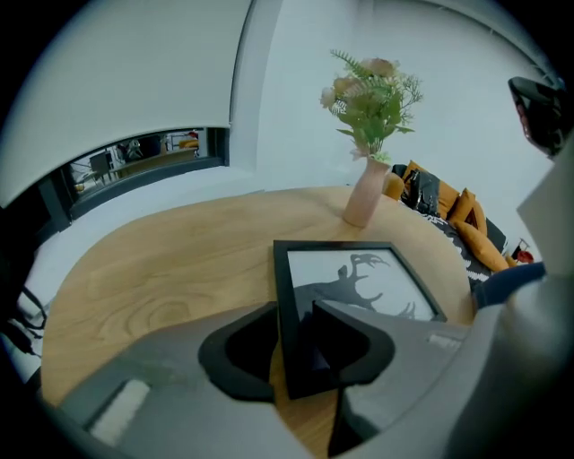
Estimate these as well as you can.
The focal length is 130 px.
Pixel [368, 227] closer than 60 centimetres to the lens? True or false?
True
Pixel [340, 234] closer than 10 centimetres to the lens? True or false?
False
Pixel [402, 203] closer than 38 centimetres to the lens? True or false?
False
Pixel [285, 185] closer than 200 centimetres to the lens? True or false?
True
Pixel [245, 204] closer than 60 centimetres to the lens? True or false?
True
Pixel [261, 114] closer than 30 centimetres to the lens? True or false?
False
